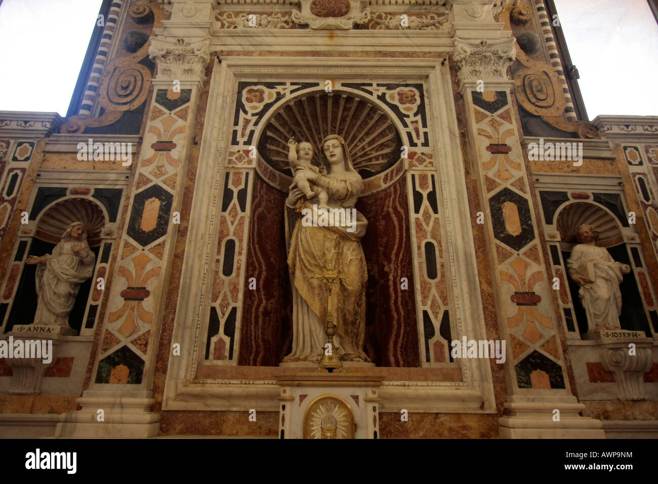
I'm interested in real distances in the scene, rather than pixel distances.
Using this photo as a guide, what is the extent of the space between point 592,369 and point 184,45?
6.63 meters

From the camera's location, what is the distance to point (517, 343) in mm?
4762

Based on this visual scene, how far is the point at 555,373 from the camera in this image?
465 cm

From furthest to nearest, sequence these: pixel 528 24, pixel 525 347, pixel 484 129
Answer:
pixel 528 24, pixel 484 129, pixel 525 347

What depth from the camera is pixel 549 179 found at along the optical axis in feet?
19.5

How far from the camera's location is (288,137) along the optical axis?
6.70 meters

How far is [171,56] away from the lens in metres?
6.30

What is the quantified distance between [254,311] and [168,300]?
1001 mm

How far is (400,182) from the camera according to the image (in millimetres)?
6125

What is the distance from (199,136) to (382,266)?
298 centimetres

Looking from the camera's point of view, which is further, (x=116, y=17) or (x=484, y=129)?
(x=116, y=17)

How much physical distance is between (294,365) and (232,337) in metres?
0.76

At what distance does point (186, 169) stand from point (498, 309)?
4.11 m

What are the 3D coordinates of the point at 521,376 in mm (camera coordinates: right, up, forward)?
(1975, -1387, 4621)

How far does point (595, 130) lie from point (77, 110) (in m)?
7.60

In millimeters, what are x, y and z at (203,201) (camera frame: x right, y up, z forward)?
(-1553, 497, 5551)

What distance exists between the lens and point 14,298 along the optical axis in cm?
532

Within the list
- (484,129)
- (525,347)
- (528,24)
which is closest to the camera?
(525,347)

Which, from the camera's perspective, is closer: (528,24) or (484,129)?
(484,129)

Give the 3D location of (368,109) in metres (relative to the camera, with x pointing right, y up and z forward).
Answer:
(0.57, 1.94, 6.55)

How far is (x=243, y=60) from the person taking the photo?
6.45 metres

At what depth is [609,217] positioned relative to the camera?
580cm

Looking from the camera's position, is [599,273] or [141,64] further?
[141,64]
